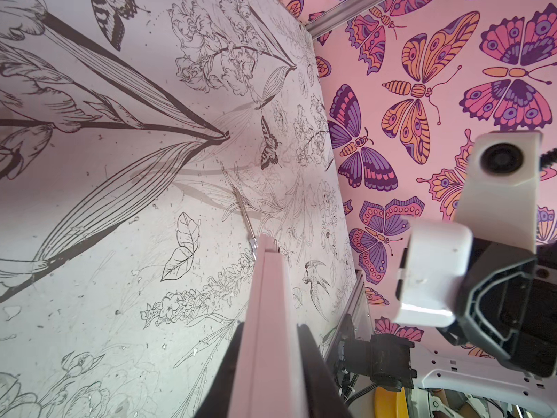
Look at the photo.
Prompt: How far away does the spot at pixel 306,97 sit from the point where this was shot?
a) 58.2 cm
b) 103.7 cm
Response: a

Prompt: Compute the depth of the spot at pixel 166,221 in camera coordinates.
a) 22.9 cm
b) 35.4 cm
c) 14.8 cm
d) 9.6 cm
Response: a

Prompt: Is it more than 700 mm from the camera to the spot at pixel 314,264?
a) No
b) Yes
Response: a

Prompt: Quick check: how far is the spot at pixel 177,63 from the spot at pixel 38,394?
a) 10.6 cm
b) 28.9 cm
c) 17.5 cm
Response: b

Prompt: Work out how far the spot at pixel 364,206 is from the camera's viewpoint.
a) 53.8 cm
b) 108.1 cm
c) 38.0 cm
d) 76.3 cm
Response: d

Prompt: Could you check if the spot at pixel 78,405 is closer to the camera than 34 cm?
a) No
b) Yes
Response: b

